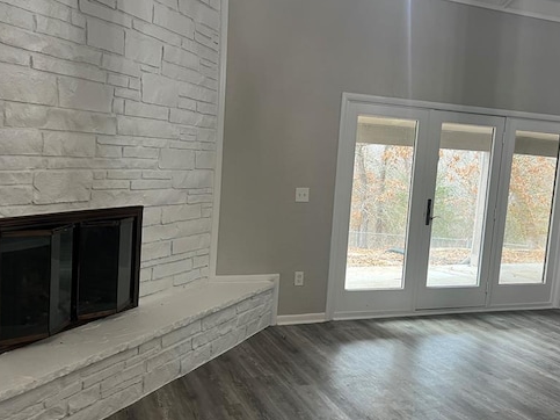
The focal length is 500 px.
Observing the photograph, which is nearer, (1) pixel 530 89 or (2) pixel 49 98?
(2) pixel 49 98

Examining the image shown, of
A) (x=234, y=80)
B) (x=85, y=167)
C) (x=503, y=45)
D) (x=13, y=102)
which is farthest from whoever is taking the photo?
(x=503, y=45)

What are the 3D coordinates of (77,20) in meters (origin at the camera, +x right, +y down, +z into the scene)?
(-1.05, -0.98, 2.66)

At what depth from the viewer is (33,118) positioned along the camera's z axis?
8.14ft

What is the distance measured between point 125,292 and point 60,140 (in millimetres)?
1032

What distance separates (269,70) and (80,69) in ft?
5.40

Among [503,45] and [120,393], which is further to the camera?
[503,45]

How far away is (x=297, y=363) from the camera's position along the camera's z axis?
11.3 feet

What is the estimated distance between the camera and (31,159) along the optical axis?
2.50m

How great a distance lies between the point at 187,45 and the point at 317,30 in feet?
3.80

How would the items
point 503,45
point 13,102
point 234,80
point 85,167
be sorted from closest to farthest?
1. point 13,102
2. point 85,167
3. point 234,80
4. point 503,45

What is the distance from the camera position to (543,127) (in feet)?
16.1

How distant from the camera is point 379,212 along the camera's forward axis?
4484 mm

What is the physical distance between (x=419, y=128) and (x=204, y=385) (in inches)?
113

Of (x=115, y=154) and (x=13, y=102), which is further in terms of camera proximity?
(x=115, y=154)

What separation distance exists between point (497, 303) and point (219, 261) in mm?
2933

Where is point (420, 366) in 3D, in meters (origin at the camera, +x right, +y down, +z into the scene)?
(1.00, 1.11, 3.52)

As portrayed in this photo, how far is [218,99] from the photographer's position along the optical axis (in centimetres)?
385

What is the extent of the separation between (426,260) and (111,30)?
328 cm

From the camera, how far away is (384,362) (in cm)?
355

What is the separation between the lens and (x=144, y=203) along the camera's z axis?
10.7 feet

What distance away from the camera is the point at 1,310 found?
7.79 feet

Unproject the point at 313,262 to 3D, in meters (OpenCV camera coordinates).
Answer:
(0.29, 0.45, 4.30)
